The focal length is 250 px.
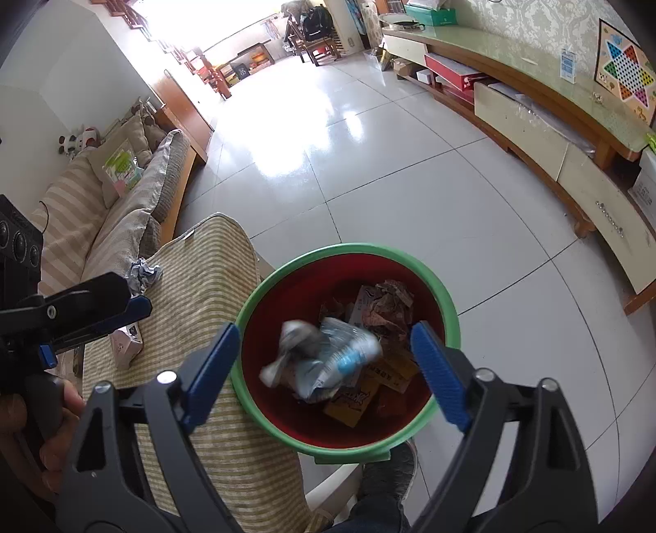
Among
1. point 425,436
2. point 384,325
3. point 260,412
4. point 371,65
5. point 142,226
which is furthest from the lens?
point 371,65

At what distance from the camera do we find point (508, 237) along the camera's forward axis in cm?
63.2

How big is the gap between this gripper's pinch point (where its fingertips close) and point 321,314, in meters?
0.25

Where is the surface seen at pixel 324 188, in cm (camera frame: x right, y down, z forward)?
(-0.9, -28.4, 102.4)

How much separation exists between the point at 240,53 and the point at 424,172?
406.3 cm

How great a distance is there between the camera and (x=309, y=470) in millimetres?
512

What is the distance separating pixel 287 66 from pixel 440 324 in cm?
366.9

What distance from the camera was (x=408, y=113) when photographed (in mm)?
1124

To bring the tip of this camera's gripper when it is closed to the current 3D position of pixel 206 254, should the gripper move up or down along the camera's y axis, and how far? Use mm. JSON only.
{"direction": "up", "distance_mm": 40}

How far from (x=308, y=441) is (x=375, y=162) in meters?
1.02

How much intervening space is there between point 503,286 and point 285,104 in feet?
6.38

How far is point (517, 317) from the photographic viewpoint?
20.41 inches

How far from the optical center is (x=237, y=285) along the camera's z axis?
0.35 metres

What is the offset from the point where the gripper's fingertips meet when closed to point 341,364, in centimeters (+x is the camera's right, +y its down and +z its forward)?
(1.5, 8.0, 12.8)

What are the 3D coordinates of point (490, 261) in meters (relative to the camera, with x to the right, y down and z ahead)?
(0.478, 0.012, 0.624)

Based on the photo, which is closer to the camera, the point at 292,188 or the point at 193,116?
the point at 292,188

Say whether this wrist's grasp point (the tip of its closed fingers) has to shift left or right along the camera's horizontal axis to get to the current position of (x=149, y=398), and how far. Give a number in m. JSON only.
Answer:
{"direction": "left", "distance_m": 0.054}

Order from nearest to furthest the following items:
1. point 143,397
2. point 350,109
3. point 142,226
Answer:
point 143,397, point 142,226, point 350,109

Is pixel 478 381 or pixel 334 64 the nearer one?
pixel 478 381

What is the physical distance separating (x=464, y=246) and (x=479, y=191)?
24.4 centimetres

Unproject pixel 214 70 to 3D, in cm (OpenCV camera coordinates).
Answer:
(-152.5, -254.1, 247.9)

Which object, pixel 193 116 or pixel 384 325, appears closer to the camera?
pixel 384 325

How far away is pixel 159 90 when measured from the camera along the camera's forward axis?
128.2 centimetres

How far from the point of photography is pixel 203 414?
0.07 meters

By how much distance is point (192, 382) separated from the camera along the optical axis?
0.07 metres

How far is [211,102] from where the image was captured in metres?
2.32

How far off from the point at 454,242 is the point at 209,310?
2.240 feet
